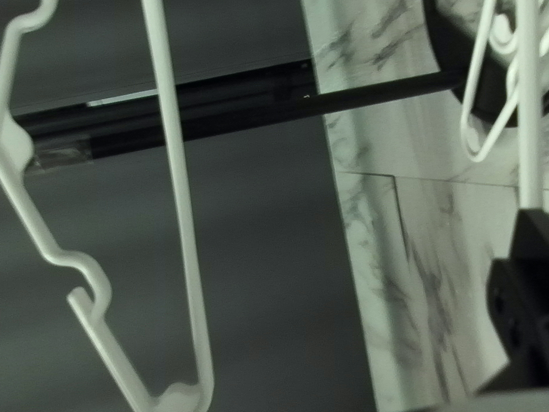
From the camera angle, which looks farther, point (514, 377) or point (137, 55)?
point (137, 55)

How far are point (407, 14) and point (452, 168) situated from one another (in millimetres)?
113

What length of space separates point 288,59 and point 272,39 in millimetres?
29

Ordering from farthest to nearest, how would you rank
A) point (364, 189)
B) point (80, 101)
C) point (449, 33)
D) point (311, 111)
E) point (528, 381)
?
point (80, 101) → point (364, 189) → point (449, 33) → point (311, 111) → point (528, 381)

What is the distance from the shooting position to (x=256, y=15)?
2.489ft

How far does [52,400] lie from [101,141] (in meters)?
0.53

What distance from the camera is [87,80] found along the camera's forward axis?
0.73 meters

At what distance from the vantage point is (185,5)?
0.74 metres

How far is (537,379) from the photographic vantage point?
0.11 metres

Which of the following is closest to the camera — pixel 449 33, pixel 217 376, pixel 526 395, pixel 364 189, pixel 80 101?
pixel 526 395

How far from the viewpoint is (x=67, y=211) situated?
73.9cm

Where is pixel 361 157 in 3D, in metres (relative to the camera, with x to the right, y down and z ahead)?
(0.081, -0.044, 0.584)

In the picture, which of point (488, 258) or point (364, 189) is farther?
point (364, 189)

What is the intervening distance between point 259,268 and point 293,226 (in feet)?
0.23

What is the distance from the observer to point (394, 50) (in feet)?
1.55

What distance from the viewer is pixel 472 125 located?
380 millimetres

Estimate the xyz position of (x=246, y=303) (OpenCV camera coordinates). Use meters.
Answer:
(-0.035, 0.124, 0.785)

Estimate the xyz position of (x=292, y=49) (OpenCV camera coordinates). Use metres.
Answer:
(0.023, -0.187, 0.770)

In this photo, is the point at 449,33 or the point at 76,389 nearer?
the point at 449,33

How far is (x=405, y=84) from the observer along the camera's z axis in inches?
14.10

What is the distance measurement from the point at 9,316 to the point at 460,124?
1.890 feet

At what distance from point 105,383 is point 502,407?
0.74 meters

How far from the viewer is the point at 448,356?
0.50 metres
